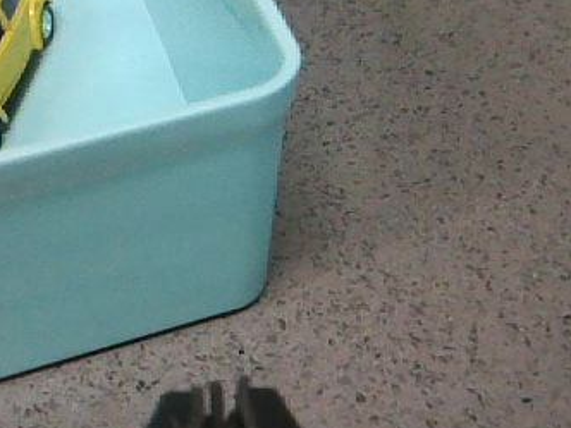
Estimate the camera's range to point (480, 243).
30.1 centimeters.
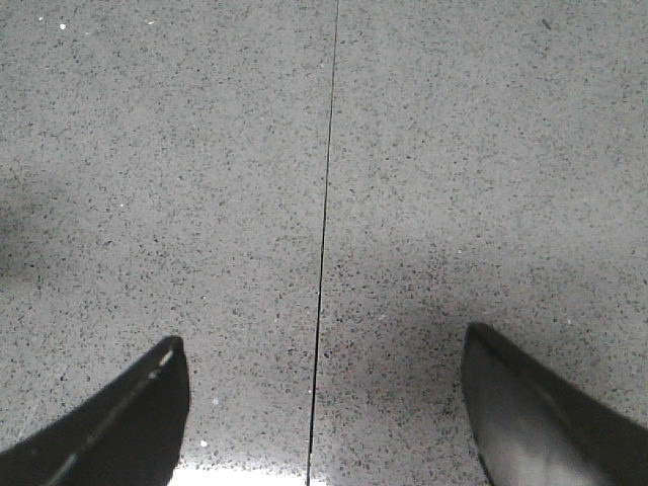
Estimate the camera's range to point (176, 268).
34.2 centimeters.
